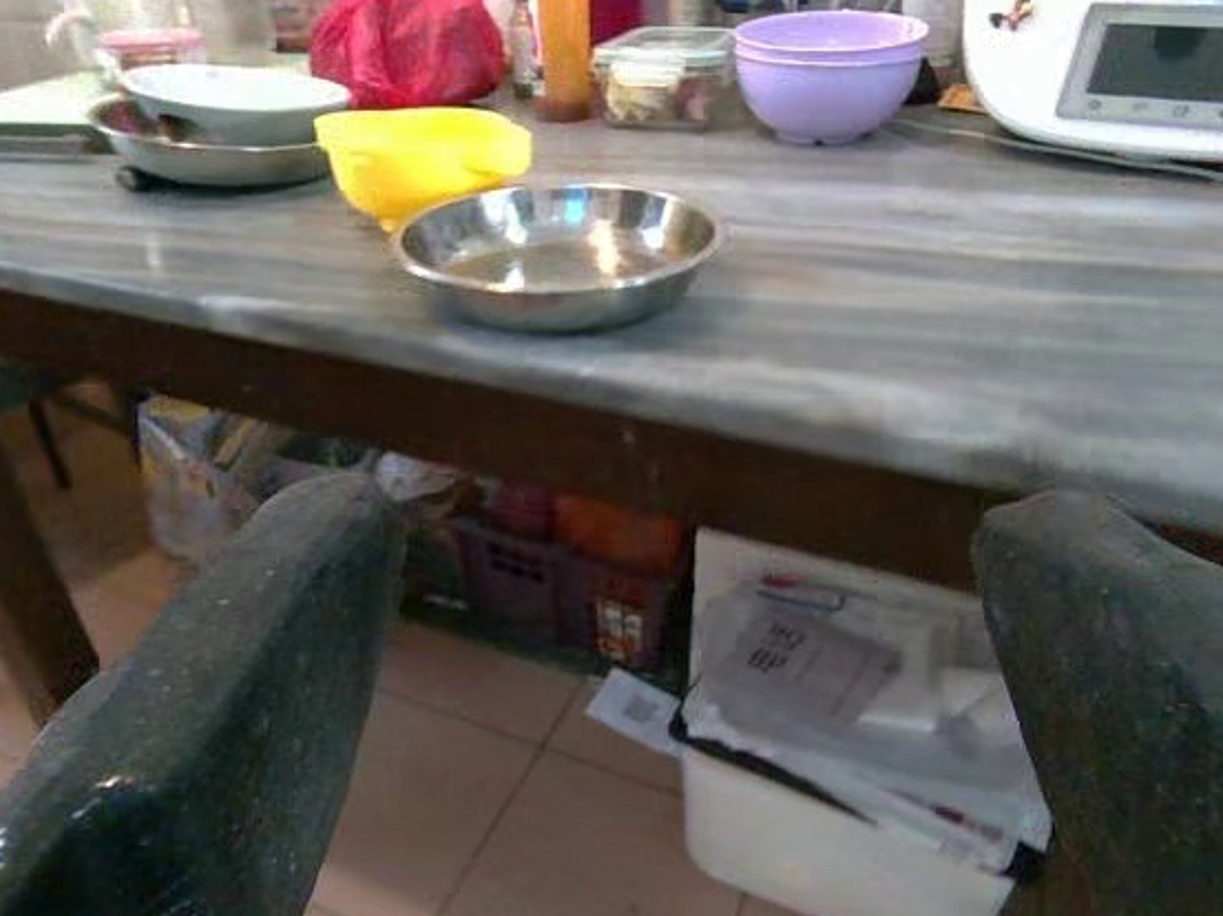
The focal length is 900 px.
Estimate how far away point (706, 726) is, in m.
0.807
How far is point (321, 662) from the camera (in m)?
0.077
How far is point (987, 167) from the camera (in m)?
0.627
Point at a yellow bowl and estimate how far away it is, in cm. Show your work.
Position in the image: (401, 162)
Edges: (332, 171), (529, 164)
Apparent size = sqrt((529 - 332)**2 + (171 - 164)**2) = 197 px
Physical size ~ 11.3 cm
Depth = focal length * physical size / apparent size = 900 * 11.3 / 197 = 51.6 cm
